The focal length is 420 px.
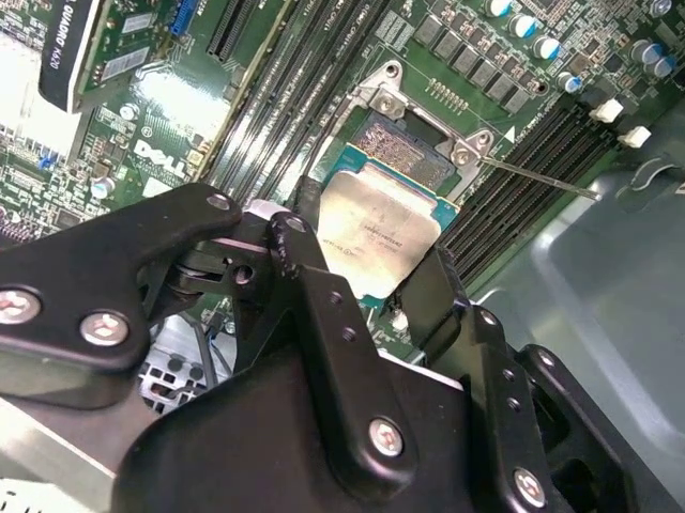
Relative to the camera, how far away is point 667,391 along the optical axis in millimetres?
144

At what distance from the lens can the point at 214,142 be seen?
0.207 metres

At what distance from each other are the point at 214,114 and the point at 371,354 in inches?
6.45

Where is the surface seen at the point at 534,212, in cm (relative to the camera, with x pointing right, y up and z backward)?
(10.4, 2.3, -22.6)

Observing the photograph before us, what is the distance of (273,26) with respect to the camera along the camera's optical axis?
179 millimetres

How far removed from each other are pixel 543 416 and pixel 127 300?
0.098 metres

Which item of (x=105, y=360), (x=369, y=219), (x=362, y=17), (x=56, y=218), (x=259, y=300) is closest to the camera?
(x=105, y=360)

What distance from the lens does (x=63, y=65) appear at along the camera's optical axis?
12.4 centimetres

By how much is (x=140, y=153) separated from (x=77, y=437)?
0.186m

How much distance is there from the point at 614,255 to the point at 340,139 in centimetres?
13.8

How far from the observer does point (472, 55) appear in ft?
0.588

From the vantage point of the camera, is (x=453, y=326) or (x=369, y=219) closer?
(x=453, y=326)

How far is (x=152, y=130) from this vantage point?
8.06 inches

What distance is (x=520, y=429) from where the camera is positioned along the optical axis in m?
0.079

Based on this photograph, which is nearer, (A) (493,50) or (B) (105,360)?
(B) (105,360)

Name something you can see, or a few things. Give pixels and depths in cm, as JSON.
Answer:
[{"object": "thin metal lever", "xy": [535, 176], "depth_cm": 21.4}]

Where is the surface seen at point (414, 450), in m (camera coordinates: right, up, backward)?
(0.011, -0.029, -0.062)

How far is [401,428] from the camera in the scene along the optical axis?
2.53 inches
